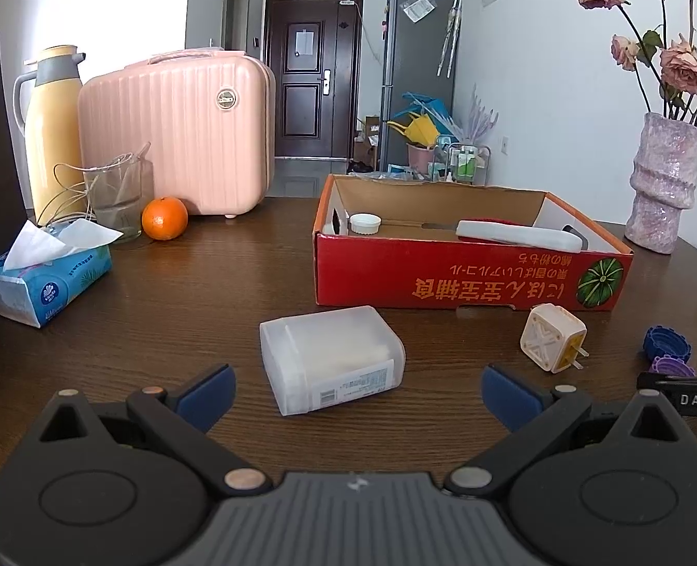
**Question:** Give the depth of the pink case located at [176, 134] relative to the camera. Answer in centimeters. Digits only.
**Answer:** 47.5

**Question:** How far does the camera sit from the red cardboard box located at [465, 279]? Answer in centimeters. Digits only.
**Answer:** 33.8

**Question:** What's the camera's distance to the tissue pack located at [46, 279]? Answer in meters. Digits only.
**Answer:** 0.291

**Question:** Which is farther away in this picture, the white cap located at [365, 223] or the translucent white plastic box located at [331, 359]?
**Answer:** white cap

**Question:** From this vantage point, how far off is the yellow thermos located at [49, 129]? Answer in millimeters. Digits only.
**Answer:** 457

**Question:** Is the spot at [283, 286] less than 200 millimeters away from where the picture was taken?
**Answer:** no

